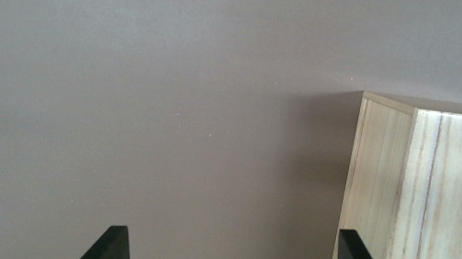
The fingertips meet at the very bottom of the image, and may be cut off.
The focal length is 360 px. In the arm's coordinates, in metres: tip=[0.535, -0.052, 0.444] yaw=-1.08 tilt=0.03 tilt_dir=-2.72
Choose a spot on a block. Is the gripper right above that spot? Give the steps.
Block: at (446, 196)
Where the gripper would land: (251, 120)
Gap right in the picture: about 0.230 m
Gap up in the picture: about -0.066 m
Picture right, in the arm's axes = (cos(yaw), sin(yaw)) = (cos(-1.08), sin(-1.08)) = (0.471, -0.882)
Picture up, in the arm's axes = (-sin(yaw), cos(yaw)) = (0.882, 0.471)
Move = gap right * picture right + gap up * picture up = 0.230 * (0.471, -0.882) + (-0.066) * (0.882, 0.471) = (0.050, -0.234) m
Target = tip + move = (0.535, -0.052) + (0.050, -0.234) = (0.585, -0.286) m
Distance to move = sqrt(0.050^2 + (-0.234)^2) = 0.239 m
Lined up (within 0.02 m)? 0.239 >= 0.02, so no
